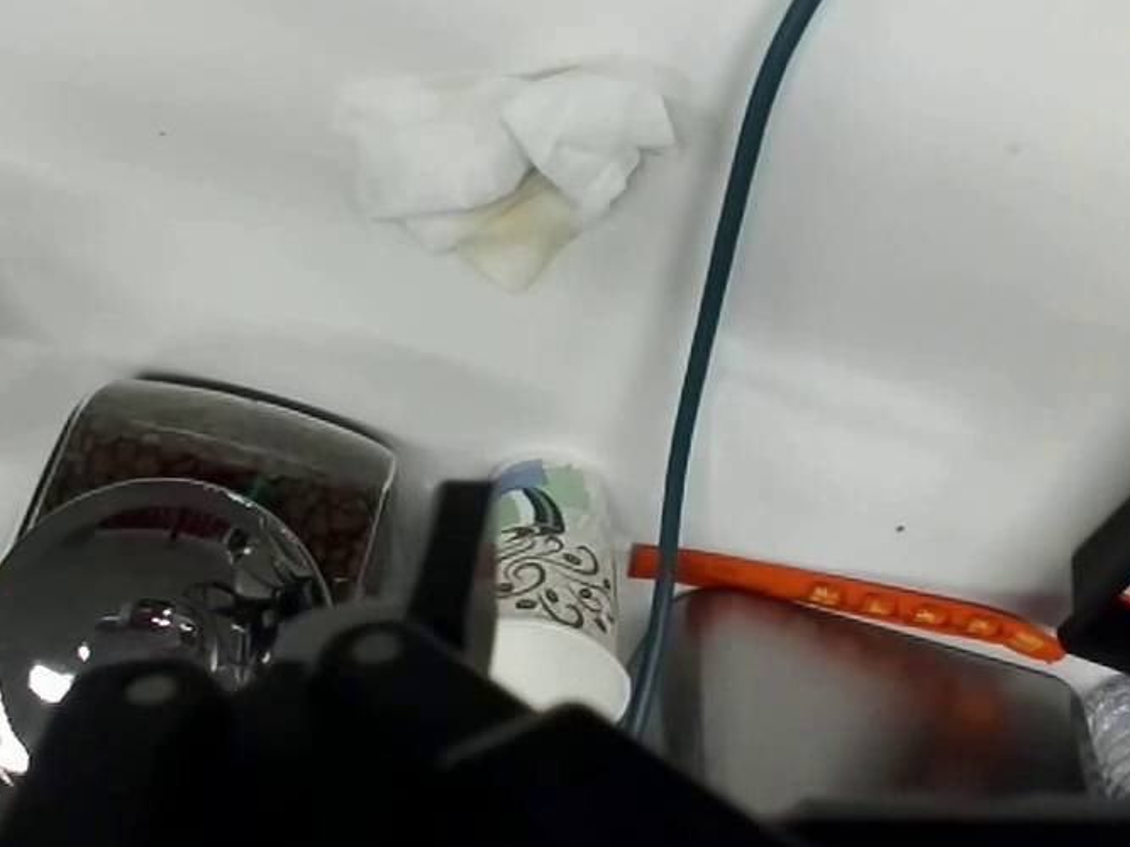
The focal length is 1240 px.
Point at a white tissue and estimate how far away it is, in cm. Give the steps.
Position in the image: (451, 136)
Opposite edges: (357, 191), (632, 173)
Size in pixels = √((632 - 357)² + (191 - 173)²) = 276 px
Physical size ≈ 11.1 cm
Distance = focal length · physical size / size in pixels = 1240 · 11.1 / 276 = 49.9 cm
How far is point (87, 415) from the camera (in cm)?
49.3
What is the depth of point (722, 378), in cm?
54.5
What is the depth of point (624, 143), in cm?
45.3
